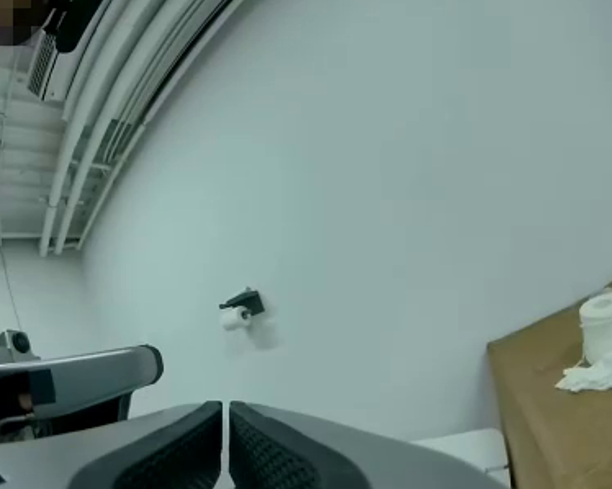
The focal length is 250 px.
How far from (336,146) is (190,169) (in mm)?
802

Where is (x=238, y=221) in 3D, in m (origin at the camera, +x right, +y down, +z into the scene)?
(-0.299, -0.108, 1.088)

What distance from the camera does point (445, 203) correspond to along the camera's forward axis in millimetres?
758

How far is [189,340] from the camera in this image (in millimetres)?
1205

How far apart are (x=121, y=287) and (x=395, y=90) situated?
6.933ft

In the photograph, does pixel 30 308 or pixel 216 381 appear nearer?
pixel 216 381

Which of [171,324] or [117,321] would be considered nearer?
[171,324]

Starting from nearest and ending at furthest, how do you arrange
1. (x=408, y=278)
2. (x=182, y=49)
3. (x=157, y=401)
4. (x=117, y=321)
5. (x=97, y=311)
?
(x=408, y=278)
(x=182, y=49)
(x=157, y=401)
(x=117, y=321)
(x=97, y=311)

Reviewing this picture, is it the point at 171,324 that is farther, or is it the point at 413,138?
the point at 171,324

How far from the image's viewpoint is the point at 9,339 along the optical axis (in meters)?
0.09

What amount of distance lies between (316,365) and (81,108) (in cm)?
189.2

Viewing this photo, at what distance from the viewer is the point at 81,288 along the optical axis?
6.311 feet

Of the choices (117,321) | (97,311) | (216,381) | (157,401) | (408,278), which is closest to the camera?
(408,278)

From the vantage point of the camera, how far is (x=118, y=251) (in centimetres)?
161.9

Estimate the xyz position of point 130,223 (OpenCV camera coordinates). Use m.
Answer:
(-1.283, -0.198, 1.531)

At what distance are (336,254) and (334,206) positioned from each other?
167mm

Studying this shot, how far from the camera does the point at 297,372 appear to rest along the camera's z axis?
931mm

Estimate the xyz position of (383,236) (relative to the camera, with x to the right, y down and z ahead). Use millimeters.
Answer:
(252, -28, 834)

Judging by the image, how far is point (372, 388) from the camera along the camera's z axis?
80.8 cm

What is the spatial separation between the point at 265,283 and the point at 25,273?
268.7 cm

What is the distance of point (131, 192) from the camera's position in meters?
1.53

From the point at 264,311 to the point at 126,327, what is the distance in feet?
4.63

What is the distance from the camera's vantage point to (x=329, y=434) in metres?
0.07
